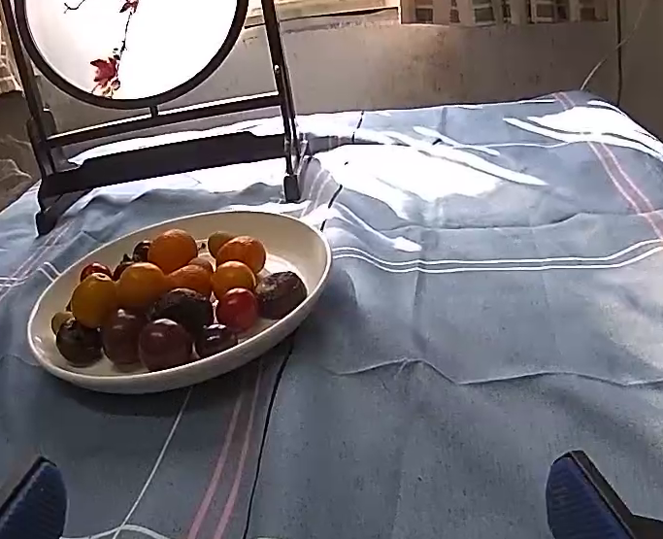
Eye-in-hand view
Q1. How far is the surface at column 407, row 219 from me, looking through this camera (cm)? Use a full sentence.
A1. Measured from the camera, the surface at column 407, row 219 is 58.7 cm away.

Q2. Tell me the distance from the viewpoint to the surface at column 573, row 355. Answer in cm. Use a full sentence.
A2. The depth at the surface at column 573, row 355 is 36.8 cm.

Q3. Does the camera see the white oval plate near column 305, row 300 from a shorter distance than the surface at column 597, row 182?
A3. yes

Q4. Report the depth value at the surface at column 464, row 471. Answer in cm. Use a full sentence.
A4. The surface at column 464, row 471 is at a depth of 29.5 cm.

